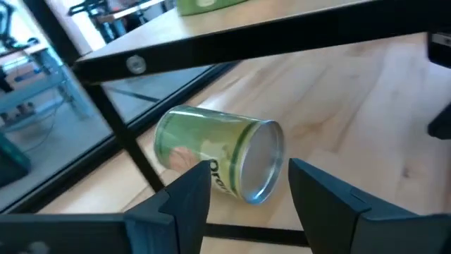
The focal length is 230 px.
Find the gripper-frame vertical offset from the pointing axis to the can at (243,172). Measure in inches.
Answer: down 1.2 inches
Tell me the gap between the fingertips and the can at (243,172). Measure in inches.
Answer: roughly 2.3 inches
